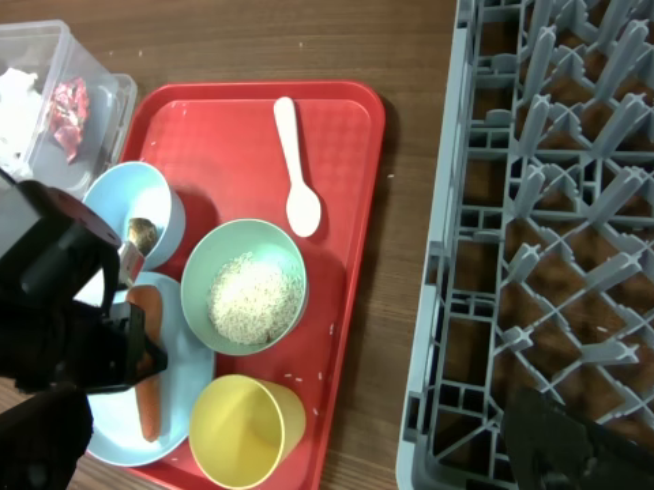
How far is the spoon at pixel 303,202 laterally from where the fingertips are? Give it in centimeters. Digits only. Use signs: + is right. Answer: 0.7
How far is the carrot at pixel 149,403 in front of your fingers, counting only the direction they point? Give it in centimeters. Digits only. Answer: 22.8
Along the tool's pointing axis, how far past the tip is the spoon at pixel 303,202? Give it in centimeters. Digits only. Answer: 32.9
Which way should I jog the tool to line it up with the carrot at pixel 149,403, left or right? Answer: left
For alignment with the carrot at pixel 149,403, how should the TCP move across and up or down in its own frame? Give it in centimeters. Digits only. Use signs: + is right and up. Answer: -13.2, -22.4
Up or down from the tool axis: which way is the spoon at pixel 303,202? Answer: down
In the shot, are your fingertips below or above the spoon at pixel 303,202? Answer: below
